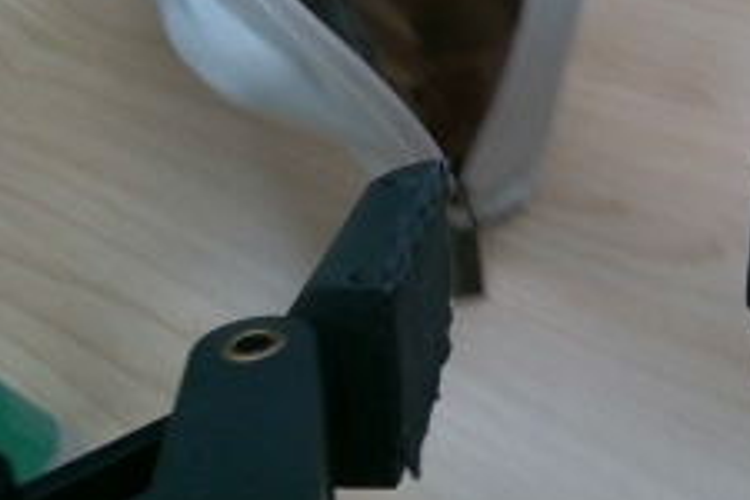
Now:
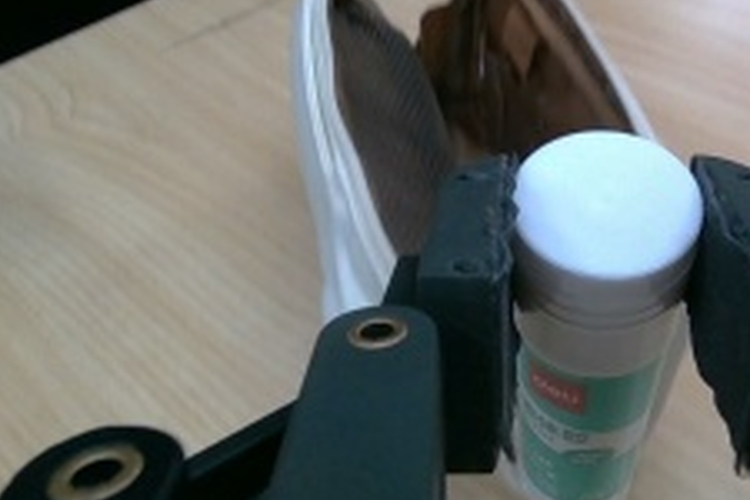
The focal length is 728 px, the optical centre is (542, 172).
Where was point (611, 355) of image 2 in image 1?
moved
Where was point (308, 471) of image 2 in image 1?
on the gripper
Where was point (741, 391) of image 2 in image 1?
on the gripper
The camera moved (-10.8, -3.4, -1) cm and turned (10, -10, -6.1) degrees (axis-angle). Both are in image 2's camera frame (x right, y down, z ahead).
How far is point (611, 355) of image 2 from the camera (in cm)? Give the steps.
In image 1: it moved, so can't triangulate
Depth by eye ≈ 9.7 cm
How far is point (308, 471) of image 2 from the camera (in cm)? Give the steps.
In image 1: it moves with the camera, so can't triangulate
Depth by eye ≈ 5.1 cm
